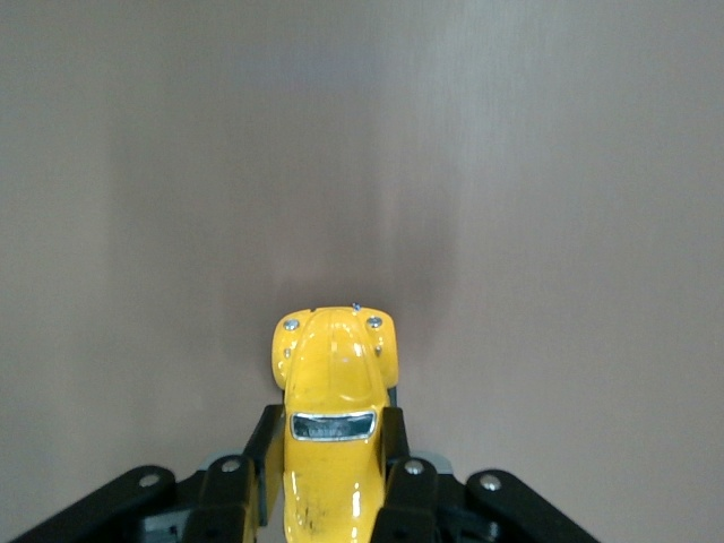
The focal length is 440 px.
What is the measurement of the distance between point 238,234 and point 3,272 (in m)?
0.097

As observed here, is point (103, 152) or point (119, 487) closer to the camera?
point (119, 487)

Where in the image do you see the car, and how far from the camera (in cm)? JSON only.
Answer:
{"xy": [332, 390], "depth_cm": 14.1}

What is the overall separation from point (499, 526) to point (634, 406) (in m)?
0.110

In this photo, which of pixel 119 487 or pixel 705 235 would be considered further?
pixel 705 235

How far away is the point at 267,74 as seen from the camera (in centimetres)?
16.8

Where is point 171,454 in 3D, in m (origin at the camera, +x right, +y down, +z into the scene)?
(-0.080, 0.074, 0.179)

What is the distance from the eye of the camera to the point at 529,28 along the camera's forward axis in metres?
0.165

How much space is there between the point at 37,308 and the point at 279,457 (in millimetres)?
119

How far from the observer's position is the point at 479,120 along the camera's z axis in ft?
0.551

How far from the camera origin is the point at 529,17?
16.5cm

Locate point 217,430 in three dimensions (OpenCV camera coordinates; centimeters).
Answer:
(-6.0, 6.4, 17.8)

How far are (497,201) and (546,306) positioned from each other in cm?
4.6

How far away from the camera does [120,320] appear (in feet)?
0.576

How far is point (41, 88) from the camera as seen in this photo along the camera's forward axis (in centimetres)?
17.0

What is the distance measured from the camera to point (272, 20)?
0.167 metres

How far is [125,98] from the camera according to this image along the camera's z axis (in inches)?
6.68
